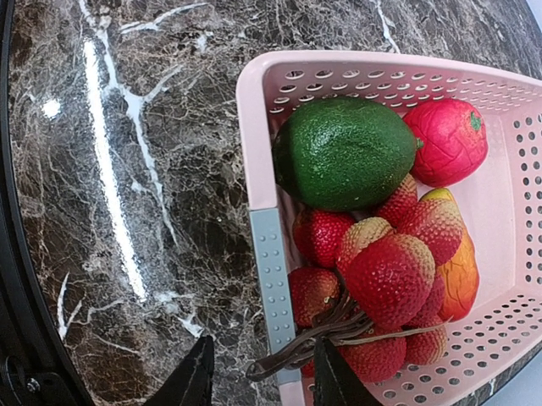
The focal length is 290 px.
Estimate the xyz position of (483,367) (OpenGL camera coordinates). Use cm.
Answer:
(16.0, -11.9, -14.5)

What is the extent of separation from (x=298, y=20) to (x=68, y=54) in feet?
0.61

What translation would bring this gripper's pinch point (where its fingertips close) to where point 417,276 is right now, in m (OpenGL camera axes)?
(0.059, 0.024, -0.006)

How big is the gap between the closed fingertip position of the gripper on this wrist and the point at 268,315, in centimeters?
1.8

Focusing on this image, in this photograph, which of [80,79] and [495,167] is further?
[495,167]

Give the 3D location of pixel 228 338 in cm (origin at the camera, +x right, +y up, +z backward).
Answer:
(-2.5, -9.7, -19.1)

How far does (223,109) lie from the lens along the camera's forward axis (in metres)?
0.19

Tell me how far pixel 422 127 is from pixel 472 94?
6.0 cm

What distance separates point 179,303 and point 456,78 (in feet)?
0.76

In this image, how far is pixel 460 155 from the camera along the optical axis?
0.495ft

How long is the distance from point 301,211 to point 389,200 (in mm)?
55

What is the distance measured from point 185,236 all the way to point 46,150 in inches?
4.94

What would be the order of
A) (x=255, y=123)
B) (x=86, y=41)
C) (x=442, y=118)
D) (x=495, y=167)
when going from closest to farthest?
(x=255, y=123) < (x=442, y=118) < (x=86, y=41) < (x=495, y=167)

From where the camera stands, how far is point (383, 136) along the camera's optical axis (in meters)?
0.13

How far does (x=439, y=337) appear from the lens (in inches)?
5.57

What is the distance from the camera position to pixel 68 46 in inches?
6.74

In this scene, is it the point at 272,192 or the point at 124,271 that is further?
the point at 124,271

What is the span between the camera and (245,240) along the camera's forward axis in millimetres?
193

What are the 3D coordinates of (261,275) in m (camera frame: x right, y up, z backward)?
(-0.001, -0.028, -0.110)

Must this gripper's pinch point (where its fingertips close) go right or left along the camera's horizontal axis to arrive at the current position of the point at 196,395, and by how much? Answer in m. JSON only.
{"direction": "left", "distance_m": 0.019}

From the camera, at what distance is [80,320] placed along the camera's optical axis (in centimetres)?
17.4

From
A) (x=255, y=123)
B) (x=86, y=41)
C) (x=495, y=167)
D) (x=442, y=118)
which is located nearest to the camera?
(x=255, y=123)

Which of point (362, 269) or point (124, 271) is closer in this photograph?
point (362, 269)

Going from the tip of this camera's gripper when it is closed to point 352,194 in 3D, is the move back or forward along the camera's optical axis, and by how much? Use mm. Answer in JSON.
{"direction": "forward", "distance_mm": 50}

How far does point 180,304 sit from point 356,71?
0.18m

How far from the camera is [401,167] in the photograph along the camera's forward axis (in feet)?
0.46

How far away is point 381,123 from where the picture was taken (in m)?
0.14
